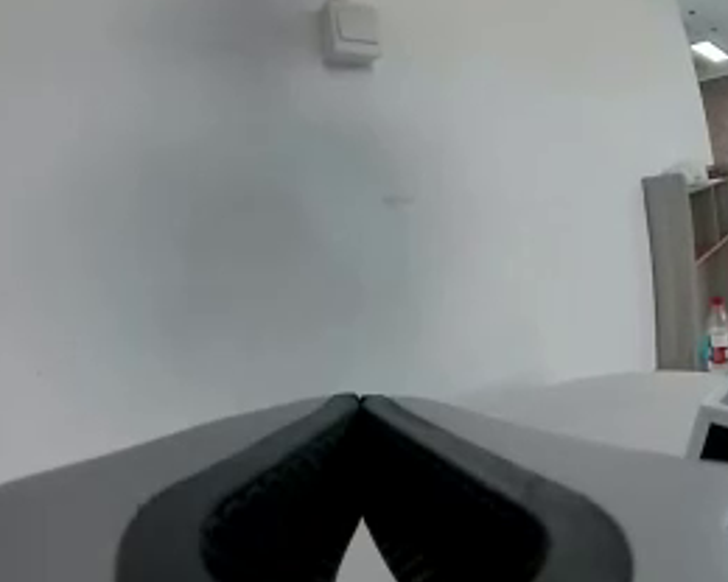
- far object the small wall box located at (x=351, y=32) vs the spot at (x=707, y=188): the spot at (x=707, y=188)
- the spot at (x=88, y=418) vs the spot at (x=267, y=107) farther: the spot at (x=267, y=107)
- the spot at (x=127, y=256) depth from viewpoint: 45.8 cm
